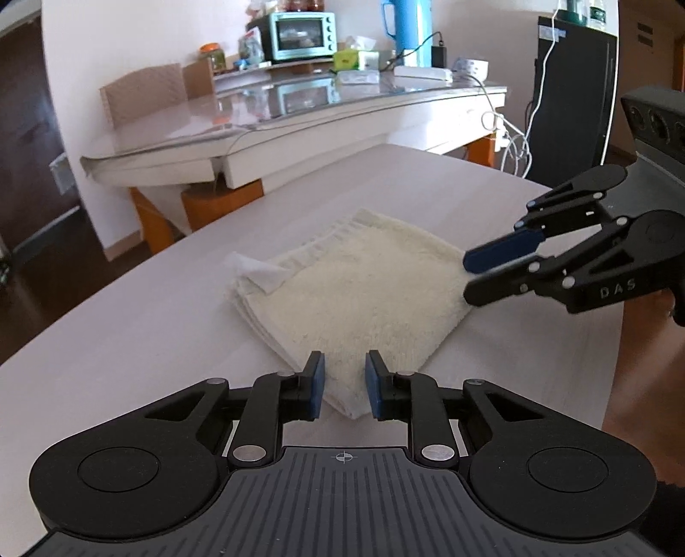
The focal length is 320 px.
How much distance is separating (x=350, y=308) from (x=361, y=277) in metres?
0.03

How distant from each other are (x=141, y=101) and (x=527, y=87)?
5.602 ft

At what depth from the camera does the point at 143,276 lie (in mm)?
270

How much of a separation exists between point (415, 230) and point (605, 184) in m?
0.16

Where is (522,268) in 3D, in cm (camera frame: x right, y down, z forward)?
(10.2, -0.8, 16.1)

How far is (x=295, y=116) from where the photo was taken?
336mm

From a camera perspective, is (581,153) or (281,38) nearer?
(581,153)

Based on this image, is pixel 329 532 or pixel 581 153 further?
pixel 581 153

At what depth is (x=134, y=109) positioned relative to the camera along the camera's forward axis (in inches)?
42.85

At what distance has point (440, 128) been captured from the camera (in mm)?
598

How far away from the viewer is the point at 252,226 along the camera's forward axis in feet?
1.04

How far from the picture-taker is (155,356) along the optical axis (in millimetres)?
192

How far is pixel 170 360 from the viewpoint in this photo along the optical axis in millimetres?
189

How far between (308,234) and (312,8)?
1.88m

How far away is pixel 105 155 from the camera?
13.45 inches

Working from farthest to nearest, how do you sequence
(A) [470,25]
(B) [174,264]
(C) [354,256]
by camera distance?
1. (A) [470,25]
2. (B) [174,264]
3. (C) [354,256]

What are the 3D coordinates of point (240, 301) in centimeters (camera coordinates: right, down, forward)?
(-7.0, 1.3, 21.1)

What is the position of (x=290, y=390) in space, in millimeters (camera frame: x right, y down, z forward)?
(-17, 36, 102)

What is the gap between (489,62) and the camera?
103.0 centimetres

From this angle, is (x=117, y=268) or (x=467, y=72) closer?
(x=467, y=72)

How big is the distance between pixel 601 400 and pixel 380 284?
168 millimetres

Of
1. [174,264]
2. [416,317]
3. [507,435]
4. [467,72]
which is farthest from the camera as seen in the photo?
[467,72]

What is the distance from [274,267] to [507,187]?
1.007 feet
